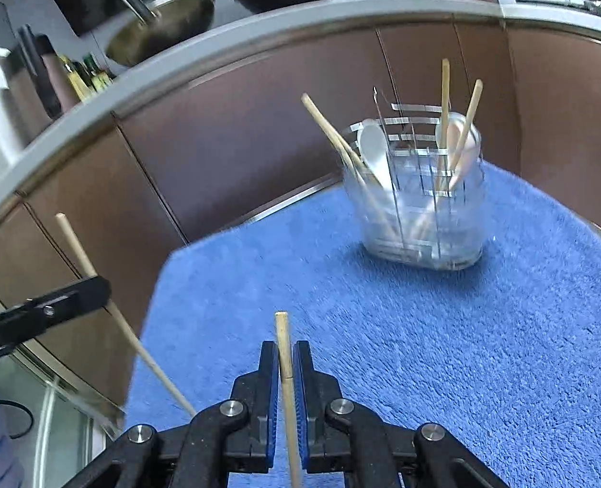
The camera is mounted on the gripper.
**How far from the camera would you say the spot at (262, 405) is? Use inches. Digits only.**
3.0

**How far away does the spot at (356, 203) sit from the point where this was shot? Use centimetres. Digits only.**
30.5

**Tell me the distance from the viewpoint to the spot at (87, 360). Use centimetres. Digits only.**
59.7

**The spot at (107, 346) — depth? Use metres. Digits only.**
0.612

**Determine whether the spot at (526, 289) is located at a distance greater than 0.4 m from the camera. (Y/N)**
N

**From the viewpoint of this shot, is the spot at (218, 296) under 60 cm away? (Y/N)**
Y

